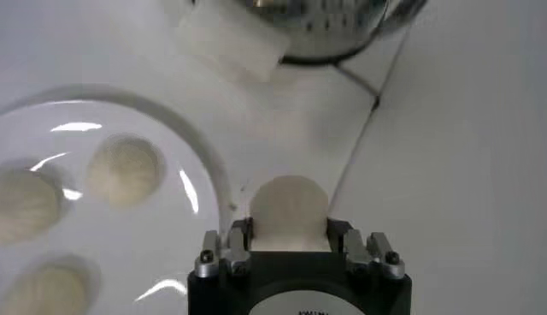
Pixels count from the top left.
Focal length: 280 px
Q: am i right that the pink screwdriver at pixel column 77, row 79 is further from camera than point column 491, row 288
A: can't see any pink screwdriver
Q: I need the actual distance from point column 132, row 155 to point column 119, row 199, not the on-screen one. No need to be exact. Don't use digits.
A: six centimetres
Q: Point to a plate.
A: column 201, row 175
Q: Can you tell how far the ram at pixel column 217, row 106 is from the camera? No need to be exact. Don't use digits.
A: no ram visible
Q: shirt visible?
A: no
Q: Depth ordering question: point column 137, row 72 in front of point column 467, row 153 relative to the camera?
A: yes
